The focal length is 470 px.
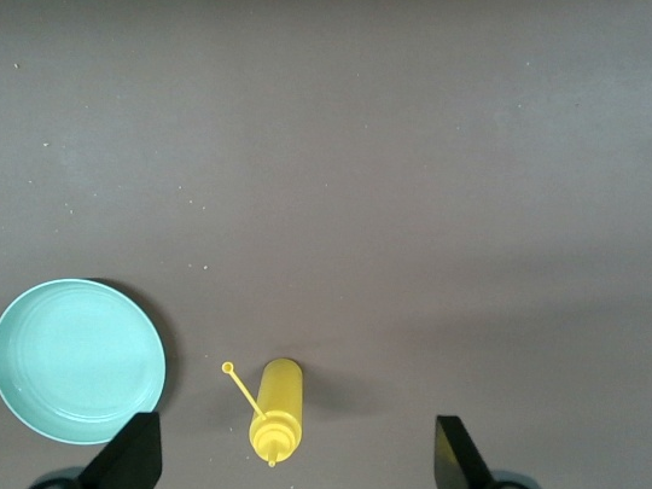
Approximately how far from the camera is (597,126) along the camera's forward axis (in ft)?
1.715

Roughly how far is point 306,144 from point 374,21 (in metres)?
0.152

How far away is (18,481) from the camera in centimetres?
57.7

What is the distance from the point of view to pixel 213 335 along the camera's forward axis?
0.553m

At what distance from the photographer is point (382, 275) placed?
54.2 centimetres

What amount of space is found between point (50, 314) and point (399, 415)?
43.0cm

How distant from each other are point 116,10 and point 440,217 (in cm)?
42.3

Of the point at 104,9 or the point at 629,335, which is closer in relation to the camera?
the point at 104,9

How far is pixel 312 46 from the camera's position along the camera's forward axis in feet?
1.692

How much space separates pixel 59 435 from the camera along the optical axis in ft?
1.787

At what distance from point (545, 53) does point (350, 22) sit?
218 millimetres

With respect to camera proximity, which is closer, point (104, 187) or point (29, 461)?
point (104, 187)

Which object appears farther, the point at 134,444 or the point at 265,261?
the point at 265,261

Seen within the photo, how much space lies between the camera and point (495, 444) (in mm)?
566

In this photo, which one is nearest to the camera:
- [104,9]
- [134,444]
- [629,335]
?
[134,444]

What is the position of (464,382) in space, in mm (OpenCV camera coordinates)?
(167, 166, 556)

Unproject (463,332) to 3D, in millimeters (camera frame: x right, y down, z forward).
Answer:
(163, 105, 549)

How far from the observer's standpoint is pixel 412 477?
0.572 m

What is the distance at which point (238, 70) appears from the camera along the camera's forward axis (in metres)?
0.519

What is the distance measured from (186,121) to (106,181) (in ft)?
0.376

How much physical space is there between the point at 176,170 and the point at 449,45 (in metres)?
0.334

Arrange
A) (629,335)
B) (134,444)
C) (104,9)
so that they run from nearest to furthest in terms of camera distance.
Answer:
(134,444) → (104,9) → (629,335)

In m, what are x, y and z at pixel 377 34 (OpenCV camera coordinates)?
(0.056, -0.230, 0.514)
